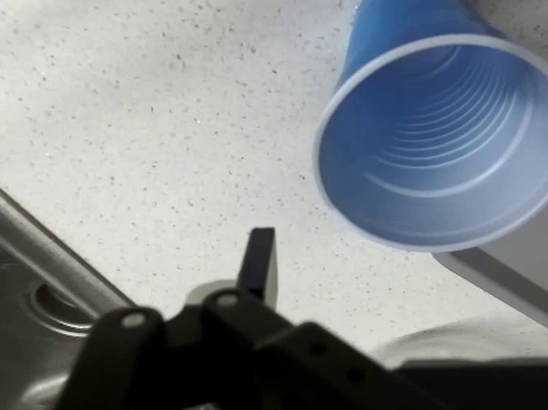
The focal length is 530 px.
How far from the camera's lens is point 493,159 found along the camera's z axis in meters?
0.215

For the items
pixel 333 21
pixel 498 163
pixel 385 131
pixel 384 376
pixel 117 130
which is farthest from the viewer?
pixel 117 130

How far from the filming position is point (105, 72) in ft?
1.000

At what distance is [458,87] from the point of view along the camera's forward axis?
0.831 feet

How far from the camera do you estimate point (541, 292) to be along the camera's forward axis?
388 millimetres

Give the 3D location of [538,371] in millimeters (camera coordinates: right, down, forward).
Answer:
(47, 30, 91)

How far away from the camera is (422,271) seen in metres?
0.388

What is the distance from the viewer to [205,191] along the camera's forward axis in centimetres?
35.7

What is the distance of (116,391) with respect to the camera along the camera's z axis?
0.303 ft

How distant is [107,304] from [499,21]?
35.6cm

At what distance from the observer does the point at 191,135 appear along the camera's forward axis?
32.7 cm

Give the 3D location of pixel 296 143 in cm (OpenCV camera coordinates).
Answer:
(1.4, -3.8, 32.4)

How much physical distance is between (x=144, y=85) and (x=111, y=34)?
0.032 meters

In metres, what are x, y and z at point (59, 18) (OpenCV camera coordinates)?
(-0.111, -0.098, 0.286)

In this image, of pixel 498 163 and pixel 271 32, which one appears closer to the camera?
pixel 498 163

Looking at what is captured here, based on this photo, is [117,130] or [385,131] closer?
[385,131]

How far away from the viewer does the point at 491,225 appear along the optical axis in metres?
0.205

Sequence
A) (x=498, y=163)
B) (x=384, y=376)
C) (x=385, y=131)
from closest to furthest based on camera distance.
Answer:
(x=384, y=376) → (x=498, y=163) → (x=385, y=131)

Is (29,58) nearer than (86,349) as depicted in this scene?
No

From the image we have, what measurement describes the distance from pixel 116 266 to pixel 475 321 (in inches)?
11.23

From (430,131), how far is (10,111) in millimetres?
245

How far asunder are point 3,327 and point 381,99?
62.7cm

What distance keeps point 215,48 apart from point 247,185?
0.096 metres
